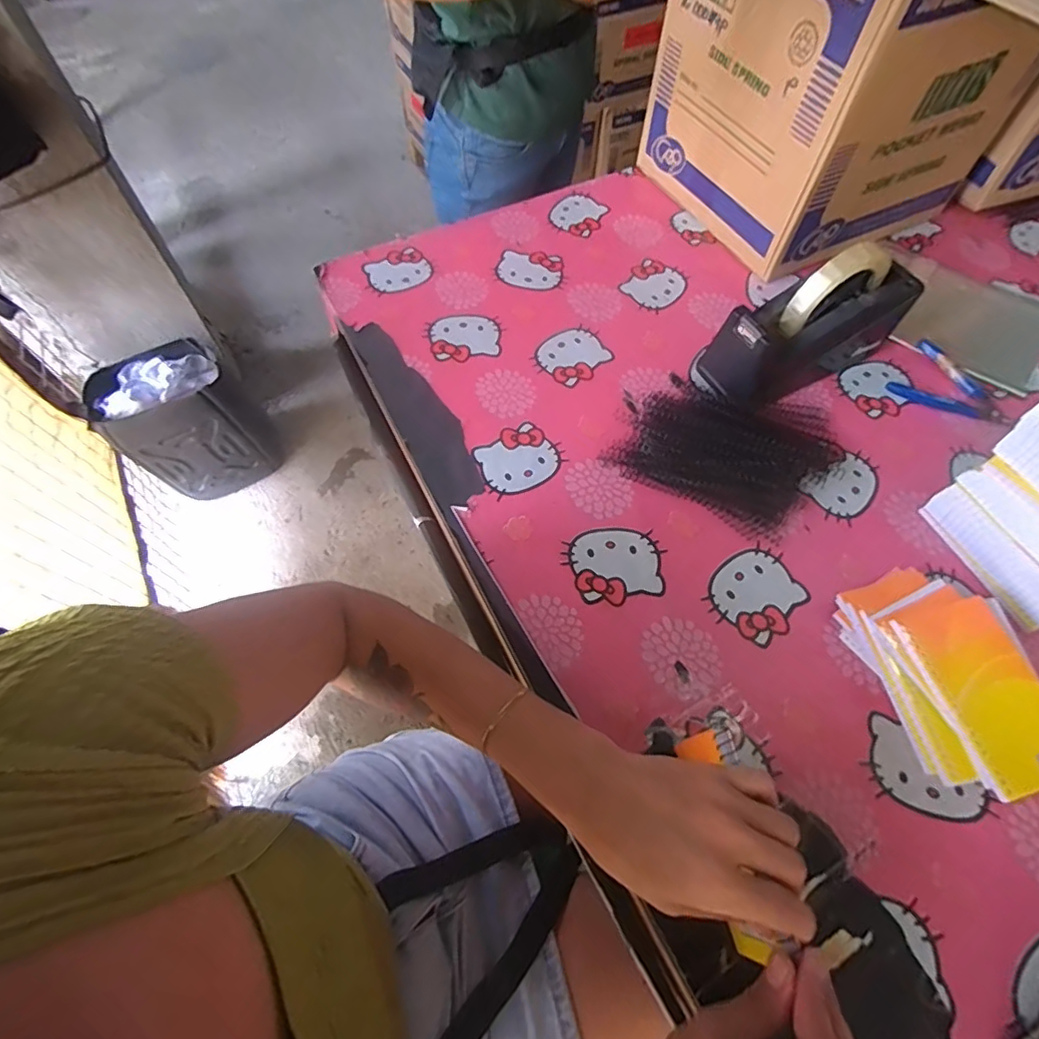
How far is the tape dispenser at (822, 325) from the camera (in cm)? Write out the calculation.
Edge pixels: (697, 387), (913, 273)
True size ≈ 24.4 cm
Size in the image = √((913 - 697)² + (387 - 273)²) = 244 px
Focal length ≈ 550 px
Distance from the camera = focal length · true size / size in the image = 550 · 24.4 / 244 = 55.0 cm
